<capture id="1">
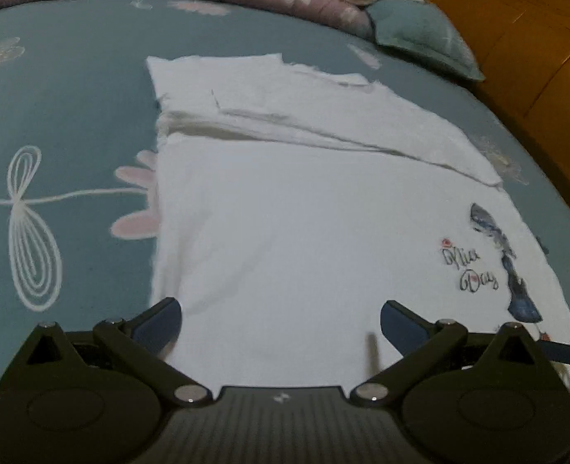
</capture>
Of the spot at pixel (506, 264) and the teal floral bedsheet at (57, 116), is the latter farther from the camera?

Nope.

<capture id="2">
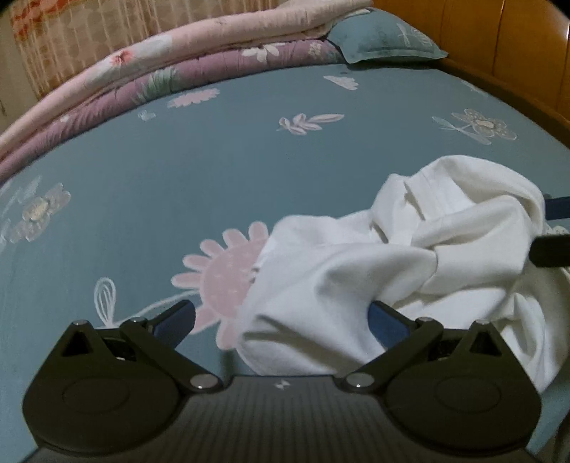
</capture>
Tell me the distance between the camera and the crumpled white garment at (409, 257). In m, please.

Approx. 0.116 metres.

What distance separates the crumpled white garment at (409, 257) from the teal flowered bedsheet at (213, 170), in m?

Approx. 0.292 metres.

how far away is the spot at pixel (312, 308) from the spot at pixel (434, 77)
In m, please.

Approx. 0.918 metres.

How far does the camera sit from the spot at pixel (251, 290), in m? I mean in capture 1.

Approx. 0.164 metres.

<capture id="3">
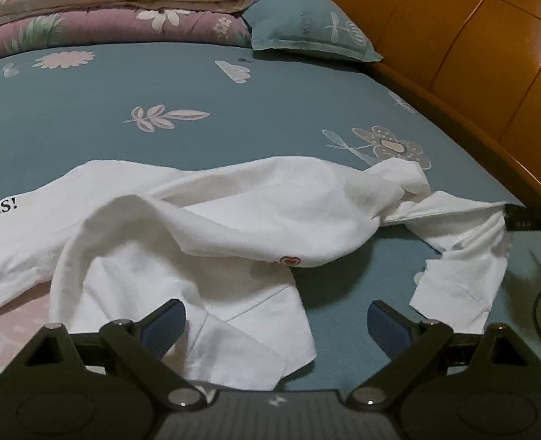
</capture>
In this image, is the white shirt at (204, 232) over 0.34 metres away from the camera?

Nope.

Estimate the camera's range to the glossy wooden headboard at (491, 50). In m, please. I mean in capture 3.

Approx. 0.583 metres.

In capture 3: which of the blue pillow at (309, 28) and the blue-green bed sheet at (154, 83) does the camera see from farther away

The blue pillow.

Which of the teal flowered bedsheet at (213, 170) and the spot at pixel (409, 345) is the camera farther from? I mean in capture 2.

The teal flowered bedsheet at (213, 170).

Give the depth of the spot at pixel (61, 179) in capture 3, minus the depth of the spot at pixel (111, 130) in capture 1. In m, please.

0.063 metres.

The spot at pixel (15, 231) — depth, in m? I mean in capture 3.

Approx. 0.216 metres.

